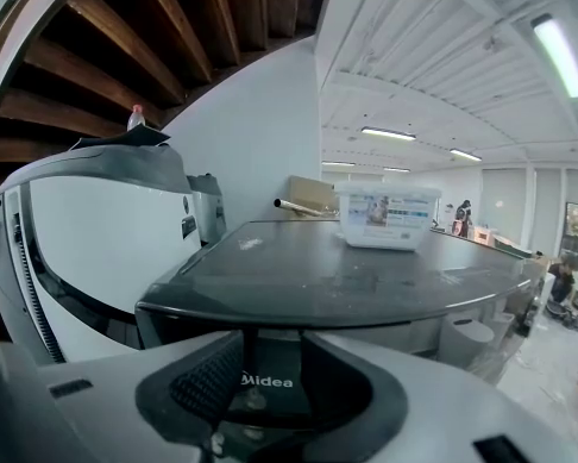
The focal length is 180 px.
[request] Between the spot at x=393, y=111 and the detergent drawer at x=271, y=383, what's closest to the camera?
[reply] I'd say the detergent drawer at x=271, y=383.
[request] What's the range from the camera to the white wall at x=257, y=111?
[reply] It's about 137.2 centimetres away.
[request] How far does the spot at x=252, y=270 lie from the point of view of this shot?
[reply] Roughly 17.8 centimetres.
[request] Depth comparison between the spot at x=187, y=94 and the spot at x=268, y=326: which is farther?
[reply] My answer is the spot at x=187, y=94.
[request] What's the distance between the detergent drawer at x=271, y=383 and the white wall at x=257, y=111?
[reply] 172.1 centimetres
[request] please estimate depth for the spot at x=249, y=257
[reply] I'd say 22.3 centimetres.
